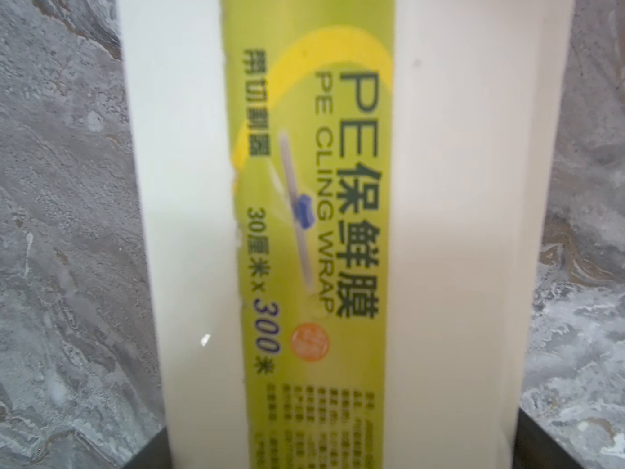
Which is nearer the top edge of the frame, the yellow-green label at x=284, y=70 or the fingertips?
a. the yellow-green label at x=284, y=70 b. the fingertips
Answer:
a. the yellow-green label at x=284, y=70
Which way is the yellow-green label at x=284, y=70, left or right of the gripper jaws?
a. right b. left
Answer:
b. left
